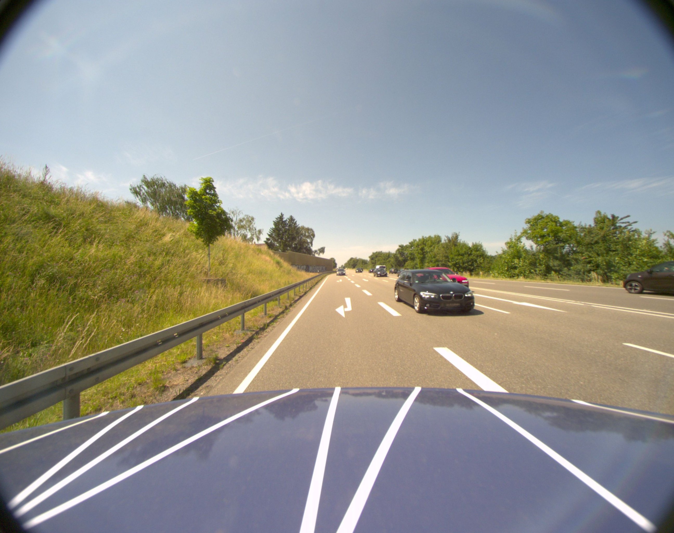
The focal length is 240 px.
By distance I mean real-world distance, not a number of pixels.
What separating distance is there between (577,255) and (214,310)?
26982 millimetres

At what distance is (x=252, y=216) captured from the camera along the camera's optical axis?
55.2 metres

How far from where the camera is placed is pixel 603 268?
18228 millimetres

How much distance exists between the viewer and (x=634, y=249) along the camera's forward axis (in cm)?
1784

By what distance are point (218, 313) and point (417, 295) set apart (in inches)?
277

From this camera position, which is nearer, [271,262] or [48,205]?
[48,205]

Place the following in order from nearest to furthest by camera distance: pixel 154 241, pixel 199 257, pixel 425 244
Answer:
pixel 154 241 → pixel 199 257 → pixel 425 244

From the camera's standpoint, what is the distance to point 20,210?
7.40 metres

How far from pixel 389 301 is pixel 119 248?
37.7 ft

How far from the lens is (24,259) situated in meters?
6.11

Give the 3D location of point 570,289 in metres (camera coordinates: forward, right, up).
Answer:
(14.33, 14.05, -1.23)

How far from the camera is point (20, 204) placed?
24.8ft

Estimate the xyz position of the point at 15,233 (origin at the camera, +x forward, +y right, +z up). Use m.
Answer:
(6.55, -8.94, 0.98)

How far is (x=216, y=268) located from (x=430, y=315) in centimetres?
1129

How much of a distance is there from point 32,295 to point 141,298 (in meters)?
2.27

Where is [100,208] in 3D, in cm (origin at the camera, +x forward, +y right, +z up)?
(1061, -1067, 274)

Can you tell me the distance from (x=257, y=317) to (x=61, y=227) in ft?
23.4

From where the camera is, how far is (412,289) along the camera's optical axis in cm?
868

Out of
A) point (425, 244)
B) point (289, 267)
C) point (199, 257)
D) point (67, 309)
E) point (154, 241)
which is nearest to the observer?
point (67, 309)

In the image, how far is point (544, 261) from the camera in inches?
918

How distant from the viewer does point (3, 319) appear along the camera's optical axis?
505 cm

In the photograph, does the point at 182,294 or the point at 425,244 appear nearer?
the point at 182,294

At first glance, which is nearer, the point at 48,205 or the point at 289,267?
the point at 48,205
